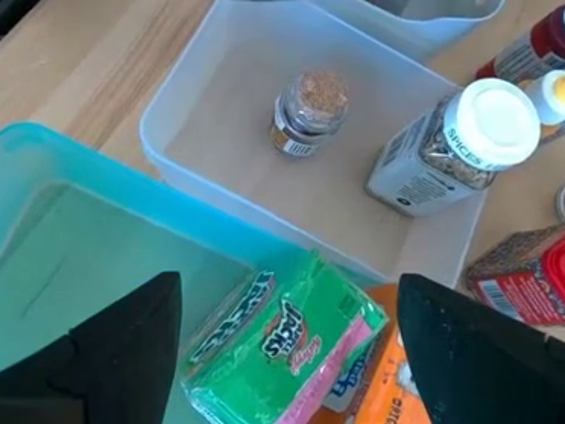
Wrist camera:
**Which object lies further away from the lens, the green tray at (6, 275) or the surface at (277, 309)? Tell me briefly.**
My answer is the green tray at (6, 275).

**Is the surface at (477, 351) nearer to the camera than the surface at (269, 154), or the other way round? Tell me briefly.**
The surface at (477, 351) is closest.

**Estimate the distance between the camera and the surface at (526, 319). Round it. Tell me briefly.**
The camera is 30 cm from the surface at (526, 319).

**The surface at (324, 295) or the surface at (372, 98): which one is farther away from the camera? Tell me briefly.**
The more distant is the surface at (372, 98).

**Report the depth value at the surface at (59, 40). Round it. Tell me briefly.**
Maybe 31 cm.

